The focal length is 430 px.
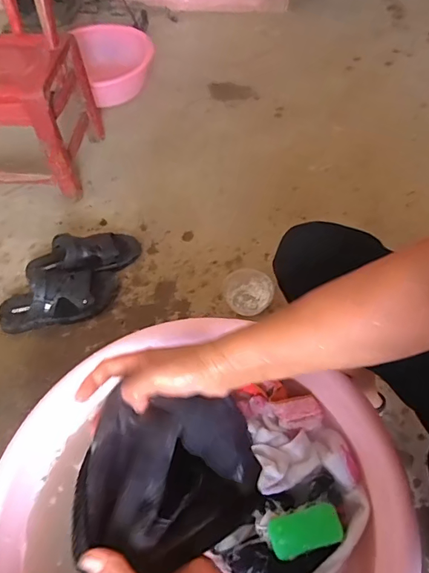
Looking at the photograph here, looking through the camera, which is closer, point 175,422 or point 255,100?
point 175,422

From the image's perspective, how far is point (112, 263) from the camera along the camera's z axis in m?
1.052

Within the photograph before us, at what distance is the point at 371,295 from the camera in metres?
0.358

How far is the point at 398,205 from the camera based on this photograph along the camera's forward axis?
1125 millimetres

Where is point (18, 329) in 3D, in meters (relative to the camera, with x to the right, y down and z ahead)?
(-0.426, 0.095, 0.990)

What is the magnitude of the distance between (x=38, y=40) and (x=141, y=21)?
0.586 meters

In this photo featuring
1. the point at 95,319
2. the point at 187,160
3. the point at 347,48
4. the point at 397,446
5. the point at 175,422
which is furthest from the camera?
the point at 347,48

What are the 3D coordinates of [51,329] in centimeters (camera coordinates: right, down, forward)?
(-35.3, 9.7, 98.6)

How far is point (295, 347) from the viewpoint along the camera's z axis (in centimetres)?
40.2

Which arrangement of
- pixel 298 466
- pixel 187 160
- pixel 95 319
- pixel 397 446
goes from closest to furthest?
pixel 298 466 < pixel 397 446 < pixel 95 319 < pixel 187 160

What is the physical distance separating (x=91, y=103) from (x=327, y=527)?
1.207 metres

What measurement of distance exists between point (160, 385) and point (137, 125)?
3.760 ft

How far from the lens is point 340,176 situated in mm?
1215

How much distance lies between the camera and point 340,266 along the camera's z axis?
53.2 cm

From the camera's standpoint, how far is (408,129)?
127.6 centimetres

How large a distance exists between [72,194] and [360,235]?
88.5cm

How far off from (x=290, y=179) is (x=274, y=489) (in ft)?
2.792

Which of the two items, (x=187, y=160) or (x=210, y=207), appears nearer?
(x=210, y=207)

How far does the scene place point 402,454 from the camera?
0.782 m

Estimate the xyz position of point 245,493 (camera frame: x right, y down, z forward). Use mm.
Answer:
(34, 213, 442)

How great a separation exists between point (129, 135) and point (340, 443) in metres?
1.089

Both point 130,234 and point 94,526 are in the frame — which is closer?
point 94,526

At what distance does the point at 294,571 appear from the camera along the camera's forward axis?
0.570m
